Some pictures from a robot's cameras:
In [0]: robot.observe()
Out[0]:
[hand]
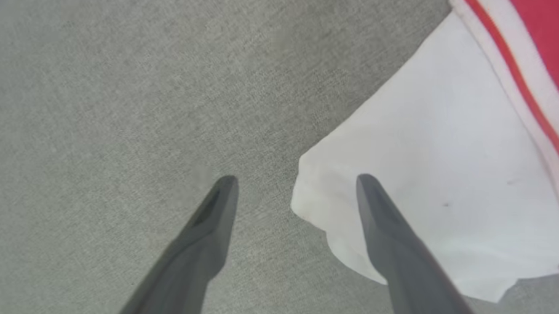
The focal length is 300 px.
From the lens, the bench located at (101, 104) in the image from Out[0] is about 7.1 inches away.
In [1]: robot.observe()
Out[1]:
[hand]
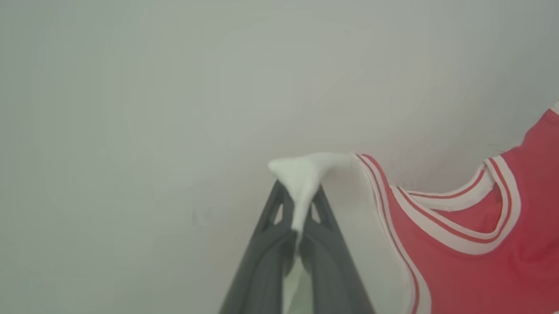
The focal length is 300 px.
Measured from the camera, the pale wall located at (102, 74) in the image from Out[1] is 10.0 inches away.
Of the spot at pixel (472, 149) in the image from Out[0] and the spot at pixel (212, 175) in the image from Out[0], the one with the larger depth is the spot at pixel (212, 175) in the image from Out[0].
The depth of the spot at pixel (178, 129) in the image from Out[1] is 11.1 inches.
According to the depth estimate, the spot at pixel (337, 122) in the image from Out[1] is 12.3 inches from the camera.
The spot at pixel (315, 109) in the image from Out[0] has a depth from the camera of 5.8 inches.
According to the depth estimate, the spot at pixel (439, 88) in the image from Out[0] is 5.2 inches from the camera.
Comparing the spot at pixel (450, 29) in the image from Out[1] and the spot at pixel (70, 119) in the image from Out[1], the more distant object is the spot at pixel (450, 29) in the image from Out[1].
